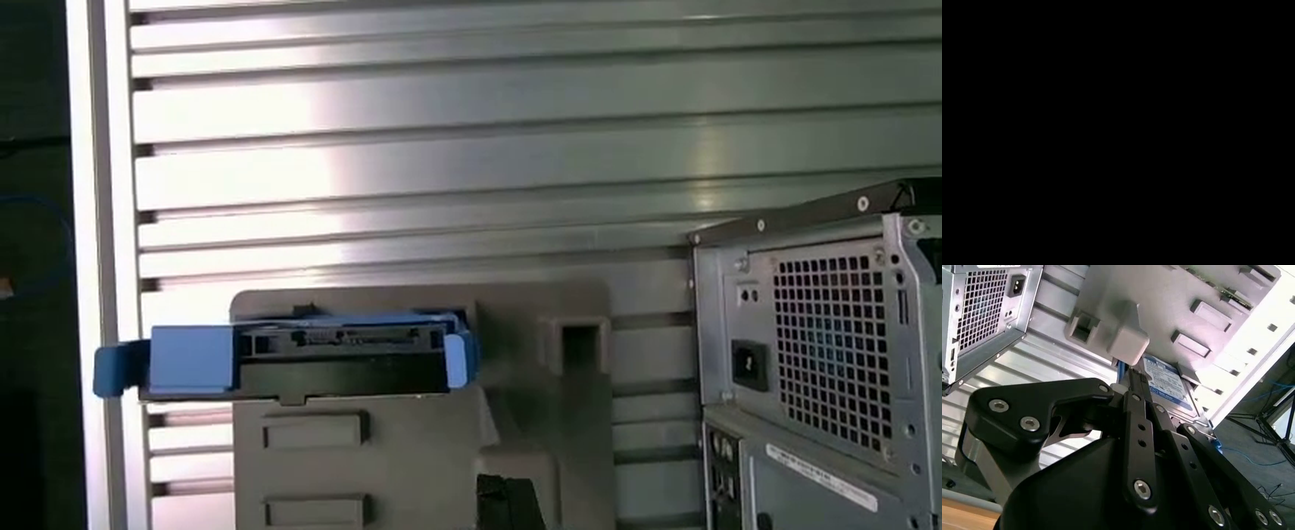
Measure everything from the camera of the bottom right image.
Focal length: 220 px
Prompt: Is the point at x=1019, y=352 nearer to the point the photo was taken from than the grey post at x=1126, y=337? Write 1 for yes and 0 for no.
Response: 0

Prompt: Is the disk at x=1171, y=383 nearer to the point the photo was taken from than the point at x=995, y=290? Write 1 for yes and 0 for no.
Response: 0

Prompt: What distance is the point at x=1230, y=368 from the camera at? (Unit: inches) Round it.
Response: The depth is 14 inches.

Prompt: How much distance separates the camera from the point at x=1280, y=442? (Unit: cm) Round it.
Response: Roughly 103 centimeters.

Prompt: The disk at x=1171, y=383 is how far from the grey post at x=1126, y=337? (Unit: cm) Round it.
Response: Roughly 12 centimeters.

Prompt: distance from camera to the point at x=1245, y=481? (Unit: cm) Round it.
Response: Maybe 10 centimeters.

